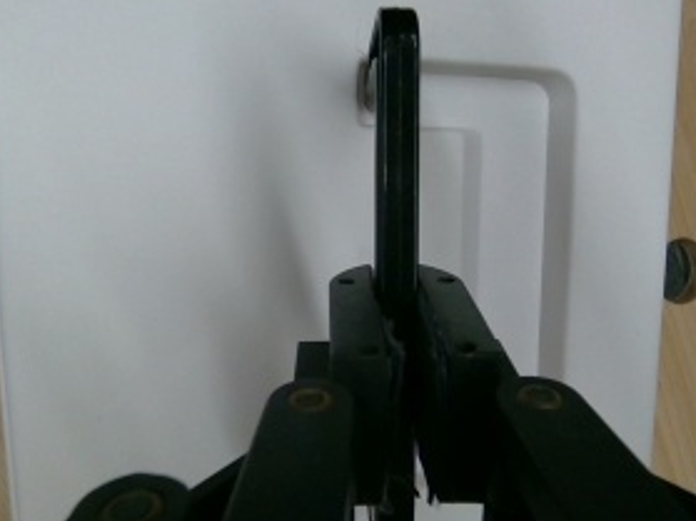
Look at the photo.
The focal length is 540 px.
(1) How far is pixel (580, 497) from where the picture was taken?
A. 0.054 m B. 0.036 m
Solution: A. 0.054 m
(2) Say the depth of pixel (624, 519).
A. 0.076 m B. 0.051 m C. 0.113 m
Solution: B. 0.051 m
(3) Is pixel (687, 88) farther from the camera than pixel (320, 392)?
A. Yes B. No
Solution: A. Yes
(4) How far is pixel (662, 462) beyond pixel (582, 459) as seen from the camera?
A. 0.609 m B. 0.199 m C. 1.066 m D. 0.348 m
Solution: D. 0.348 m
